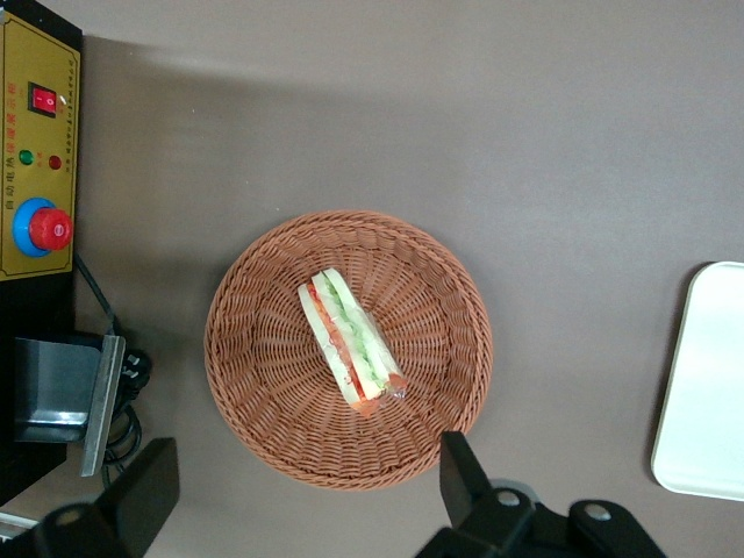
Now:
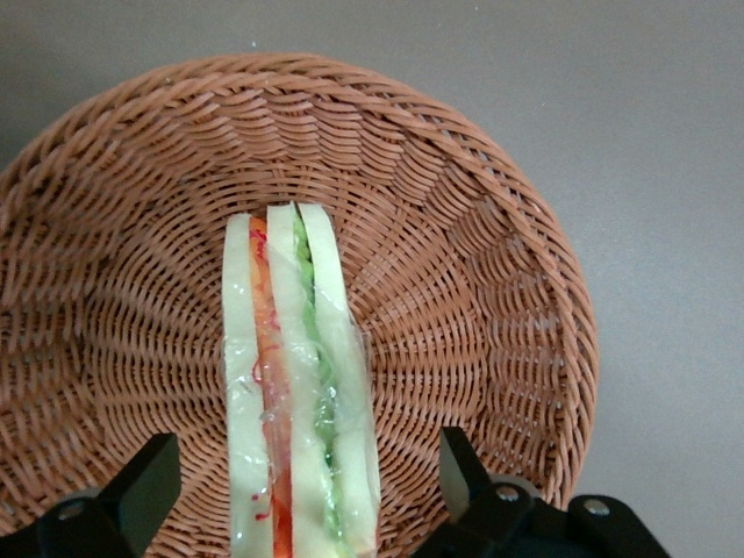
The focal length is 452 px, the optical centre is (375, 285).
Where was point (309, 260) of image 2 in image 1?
[336, 293]
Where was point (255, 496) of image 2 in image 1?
[345, 378]
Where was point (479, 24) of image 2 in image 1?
[370, 156]
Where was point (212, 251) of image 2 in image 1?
[296, 305]
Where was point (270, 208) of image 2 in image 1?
[313, 277]
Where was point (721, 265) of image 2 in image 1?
[539, 213]
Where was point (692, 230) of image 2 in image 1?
[515, 202]
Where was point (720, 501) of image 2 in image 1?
[598, 330]
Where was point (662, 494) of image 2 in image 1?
[565, 339]
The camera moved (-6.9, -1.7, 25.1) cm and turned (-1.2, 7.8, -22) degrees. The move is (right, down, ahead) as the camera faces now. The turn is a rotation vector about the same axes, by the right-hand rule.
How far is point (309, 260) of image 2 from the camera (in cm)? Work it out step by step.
In image 1: (336, 293)
Lens distortion: small
Corrected for the turn = (336, 293) rotated by (1.2, -7.8, 22) degrees = (276, 256)
Shift in x = 276 - 309 = -33 px
Pixels from centre = 276 - 375 = -99 px
Depth = (focal length * move right - pixels from centre * move ahead) / shift = (452 * (-6.9) - (-99) * 25.1) / (-33) = (-3118.8 - (-2484.9)) / (-33) = -633.9 / (-33) = 19.2 cm
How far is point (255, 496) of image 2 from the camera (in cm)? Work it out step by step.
In image 1: (345, 378)
Lens distortion: small
Corrected for the turn = (345, 378) rotated by (1.2, -7.8, 22) degrees = (252, 340)
Shift in y = 340 - 496 = -156 px
Pixels from centre = 340 - 285 = 55 px
Depth = (focal length * move down - pixels from centre * move ahead) / shift = (452 * (-1.7) - 55 * 25.1) / (-156) = (-768.4 - 1380.5) / (-156) = -2148.9 / (-156) = 13.8 cm
